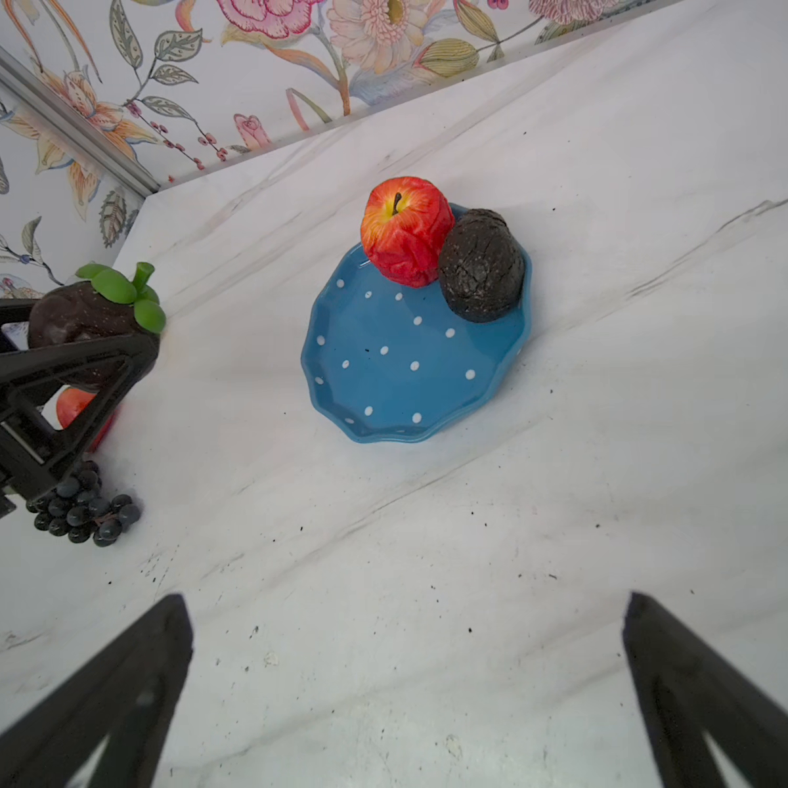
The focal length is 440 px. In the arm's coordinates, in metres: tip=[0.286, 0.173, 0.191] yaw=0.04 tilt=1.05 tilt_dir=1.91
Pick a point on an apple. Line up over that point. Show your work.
Apple: at (409, 220)
Spot straight below the gripper: (562, 640)
Error right in the image ≈ -0.051 m
Error up in the image ≈ 0.239 m
Image right, in the arm's axes = (cos(yaw), sin(yaw)) = (cos(0.04), sin(0.04)) = (0.999, 0.040)
Image up, in the arm's axes = (-sin(yaw), cos(yaw)) = (-0.040, 0.999)
Move = error right · image right + error up · image up = -0.051 · (0.999, 0.040) + 0.239 · (-0.040, 0.999) = (-0.061, 0.237) m
New position = tip + move = (0.286, 0.173) + (-0.061, 0.237) = (0.225, 0.410) m
Distance to move = √((-0.061)² + 0.237²) = 0.245 m
Lined up before the move (within 0.02 m)? 0.245 ≥ 0.02, so no
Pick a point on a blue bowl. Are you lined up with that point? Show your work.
Blue bowl: at (400, 365)
Spot straight below the gripper: (562, 640)
Error right in the image ≈ -0.090 m
Error up in the image ≈ 0.174 m
Image right, in the arm's axes = (cos(yaw), sin(yaw)) = (cos(0.04), sin(0.04)) = (0.999, 0.040)
Image up, in the arm's axes = (-sin(yaw), cos(yaw)) = (-0.040, 0.999)
Move = error right · image right + error up · image up = -0.090 · (0.999, 0.040) + 0.174 · (-0.040, 0.999) = (-0.097, 0.170) m
New position = tip + move = (0.286, 0.173) + (-0.097, 0.170) = (0.189, 0.343) m
Distance to move = √((-0.097)² + 0.170²) = 0.196 m
Lined up (within 0.02 m)? 0.196 ≥ 0.02, so no
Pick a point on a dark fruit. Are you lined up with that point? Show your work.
Dark fruit: at (479, 261)
Spot straight below the gripper: (562, 640)
Error right in the image ≈ -0.007 m
Error up in the image ≈ 0.194 m
Image right, in the arm's axes = (cos(yaw), sin(yaw)) = (cos(0.04), sin(0.04)) = (0.999, 0.040)
Image up, in the arm's axes = (-sin(yaw), cos(yaw)) = (-0.040, 0.999)
Move = error right · image right + error up · image up = -0.007 · (0.999, 0.040) + 0.194 · (-0.040, 0.999) = (-0.015, 0.194) m
New position = tip + move = (0.286, 0.173) + (-0.015, 0.194) = (0.271, 0.367) m
Distance to move = √((-0.015)² + 0.194²) = 0.195 m
Lined up (within 0.02 m)? 0.195 ≥ 0.02, so no
